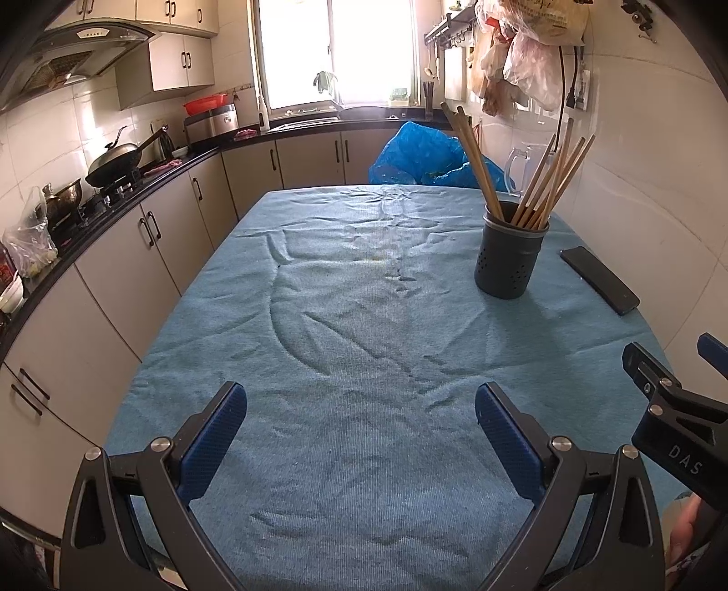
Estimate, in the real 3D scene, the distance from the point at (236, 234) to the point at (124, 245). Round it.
approx 67 cm
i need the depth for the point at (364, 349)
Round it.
The camera is 27 cm from the point at (364, 349).
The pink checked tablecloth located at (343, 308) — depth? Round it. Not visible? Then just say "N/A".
N/A
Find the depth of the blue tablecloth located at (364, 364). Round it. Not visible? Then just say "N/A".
Roughly 26 cm from the viewpoint.
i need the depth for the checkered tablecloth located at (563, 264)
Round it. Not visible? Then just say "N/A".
N/A
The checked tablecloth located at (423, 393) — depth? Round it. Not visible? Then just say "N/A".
N/A
